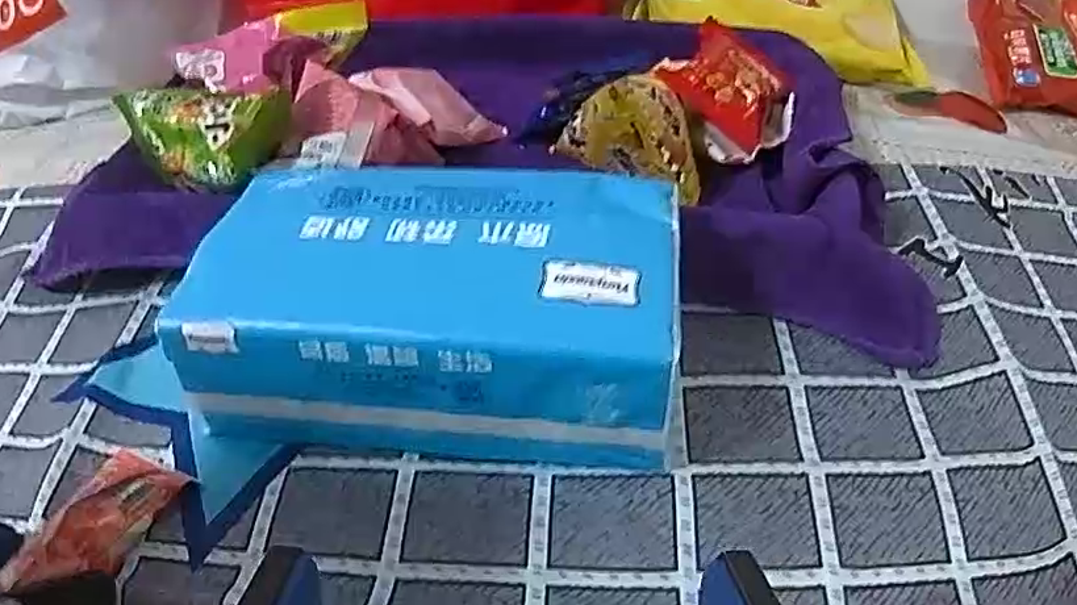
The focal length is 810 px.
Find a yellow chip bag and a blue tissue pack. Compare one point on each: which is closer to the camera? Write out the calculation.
Yellow chip bag: pixel (840, 19), depth ≈ 43.2 cm
Blue tissue pack: pixel (483, 314), depth ≈ 21.8 cm
Depths: 21.8 < 43.2
Closer to the camera: blue tissue pack
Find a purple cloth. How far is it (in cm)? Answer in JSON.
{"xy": [783, 238], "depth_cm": 27.4}
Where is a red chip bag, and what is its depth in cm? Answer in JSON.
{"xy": [1068, 54], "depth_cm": 40.9}
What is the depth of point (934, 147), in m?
0.39
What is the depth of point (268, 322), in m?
0.22
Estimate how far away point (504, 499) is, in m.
0.24
